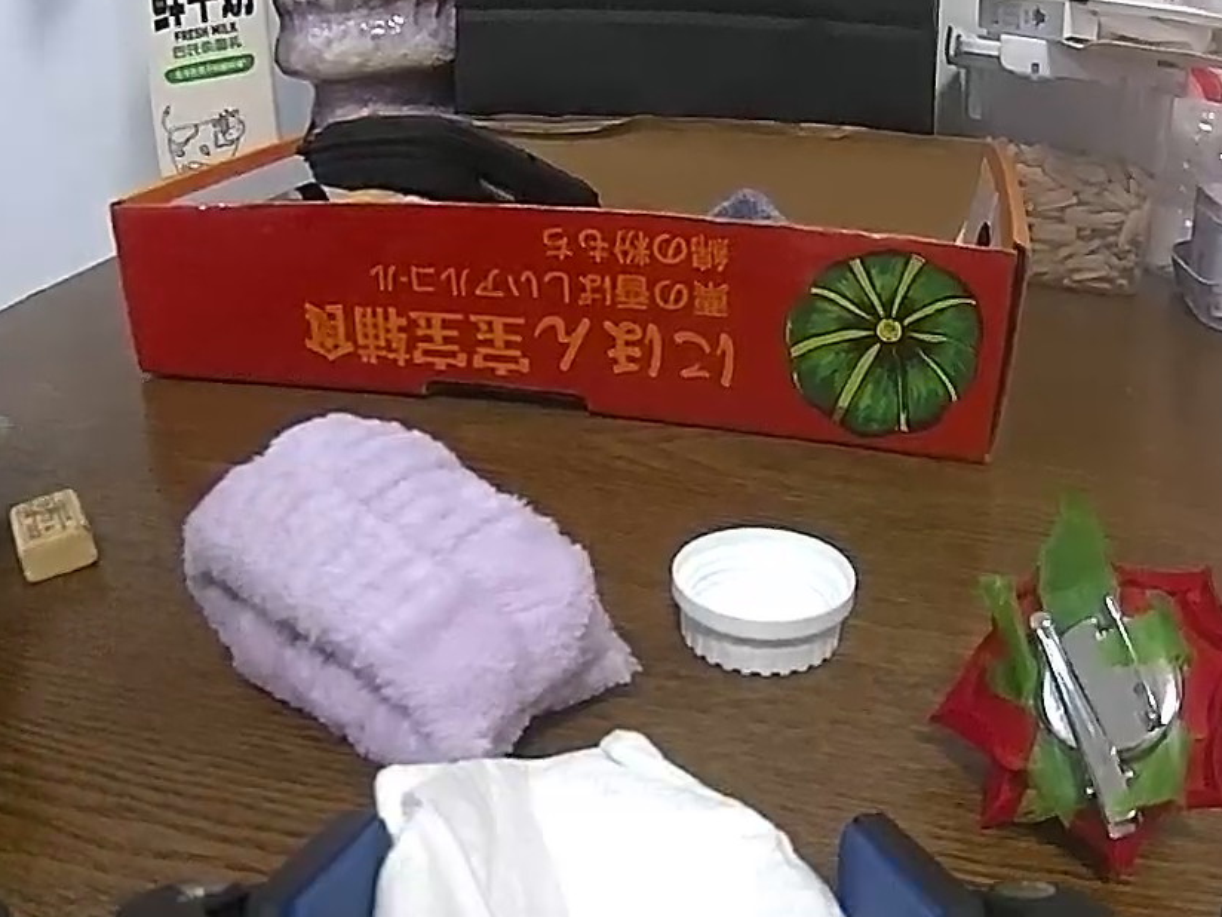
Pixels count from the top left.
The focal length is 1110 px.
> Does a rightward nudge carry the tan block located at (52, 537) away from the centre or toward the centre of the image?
toward the centre
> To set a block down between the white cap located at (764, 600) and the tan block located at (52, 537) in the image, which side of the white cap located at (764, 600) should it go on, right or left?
left
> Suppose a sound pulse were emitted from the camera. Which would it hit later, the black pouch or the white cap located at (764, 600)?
the black pouch
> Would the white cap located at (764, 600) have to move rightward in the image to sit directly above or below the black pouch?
no
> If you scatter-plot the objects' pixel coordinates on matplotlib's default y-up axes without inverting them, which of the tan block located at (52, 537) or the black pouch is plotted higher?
the tan block
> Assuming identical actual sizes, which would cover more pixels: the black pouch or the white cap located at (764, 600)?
the white cap
